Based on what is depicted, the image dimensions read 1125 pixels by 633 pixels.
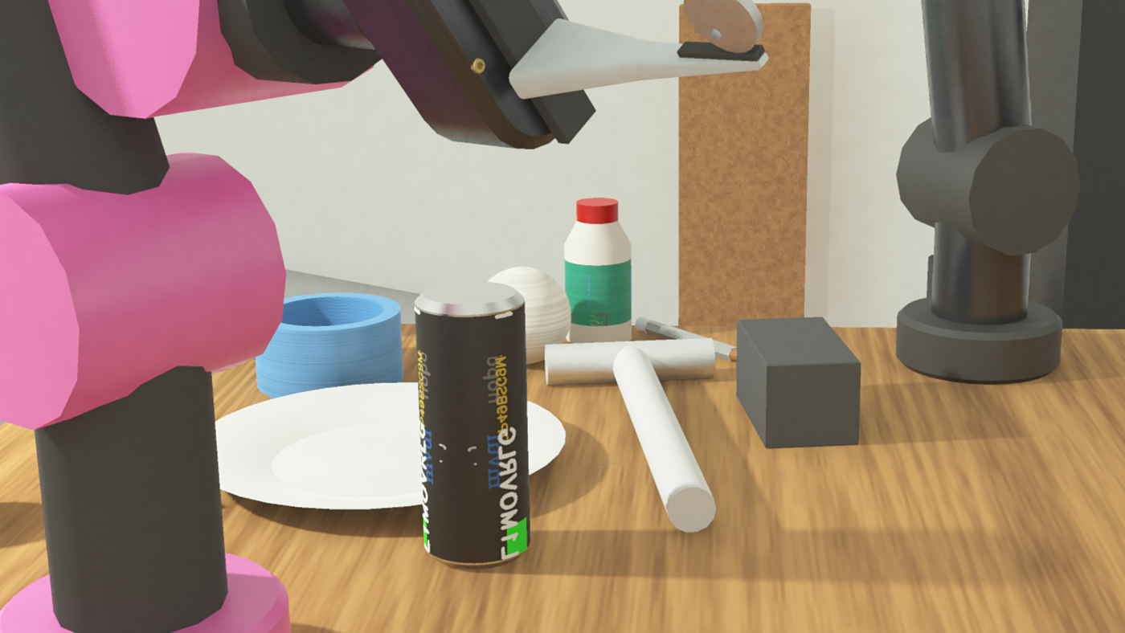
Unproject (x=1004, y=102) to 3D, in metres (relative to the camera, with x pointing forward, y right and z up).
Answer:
(1.058, 0.279, 0.135)

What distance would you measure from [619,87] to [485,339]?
3.73 m

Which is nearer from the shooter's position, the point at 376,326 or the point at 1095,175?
the point at 376,326

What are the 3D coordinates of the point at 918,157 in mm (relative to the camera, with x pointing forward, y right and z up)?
(1109, 236, 105)

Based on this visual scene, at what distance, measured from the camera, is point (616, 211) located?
1.18 m

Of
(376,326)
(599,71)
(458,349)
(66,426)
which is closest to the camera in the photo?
(599,71)

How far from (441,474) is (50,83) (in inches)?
10.80

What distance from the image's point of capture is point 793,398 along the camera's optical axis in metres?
0.97

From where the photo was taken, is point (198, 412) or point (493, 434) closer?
point (198, 412)

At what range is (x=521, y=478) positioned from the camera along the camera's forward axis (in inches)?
32.13

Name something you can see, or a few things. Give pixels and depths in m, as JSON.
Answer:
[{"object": "plate", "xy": [343, 447], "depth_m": 0.980}]

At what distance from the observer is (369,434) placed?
3.284 feet

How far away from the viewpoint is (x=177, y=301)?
0.64m

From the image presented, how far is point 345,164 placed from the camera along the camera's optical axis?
16.866 ft

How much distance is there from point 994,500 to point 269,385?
1.531 feet

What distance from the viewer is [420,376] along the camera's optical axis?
804mm

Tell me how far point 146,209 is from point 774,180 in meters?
3.38

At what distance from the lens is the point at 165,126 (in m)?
5.61
